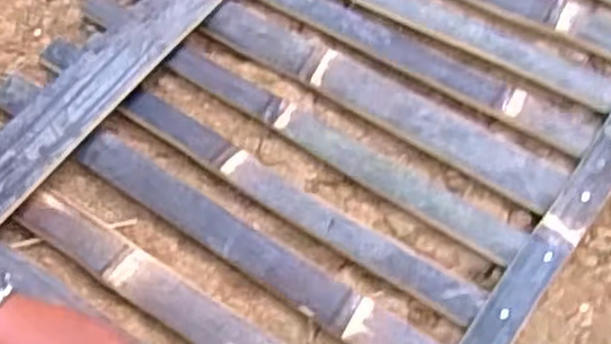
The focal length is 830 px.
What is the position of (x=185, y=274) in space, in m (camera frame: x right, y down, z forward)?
(-0.080, 0.068, 0.546)

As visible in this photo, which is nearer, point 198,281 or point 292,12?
point 198,281

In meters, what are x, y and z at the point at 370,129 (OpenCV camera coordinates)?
(0.047, -0.031, 0.602)

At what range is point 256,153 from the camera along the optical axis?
59.2cm

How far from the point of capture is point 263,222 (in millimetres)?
563

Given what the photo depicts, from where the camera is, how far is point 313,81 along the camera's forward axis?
614 millimetres

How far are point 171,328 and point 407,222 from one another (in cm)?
17.3

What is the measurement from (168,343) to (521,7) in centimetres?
36.9

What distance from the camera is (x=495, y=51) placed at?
0.63m

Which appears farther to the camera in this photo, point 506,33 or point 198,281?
point 506,33

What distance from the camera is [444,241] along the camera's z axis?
555 millimetres

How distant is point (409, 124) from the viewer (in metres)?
0.60

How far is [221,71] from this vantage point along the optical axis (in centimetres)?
62.2

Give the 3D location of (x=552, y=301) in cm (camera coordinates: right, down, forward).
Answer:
(16.0, 8.4, 54.1)

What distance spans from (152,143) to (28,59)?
12.9 cm

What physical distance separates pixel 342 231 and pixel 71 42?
26.5 cm

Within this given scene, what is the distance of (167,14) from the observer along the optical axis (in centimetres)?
62.5

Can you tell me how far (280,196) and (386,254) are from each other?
0.08 metres

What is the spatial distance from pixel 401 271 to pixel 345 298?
4.2 centimetres

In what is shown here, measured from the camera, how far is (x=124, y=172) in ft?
1.89

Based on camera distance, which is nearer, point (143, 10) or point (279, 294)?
point (279, 294)
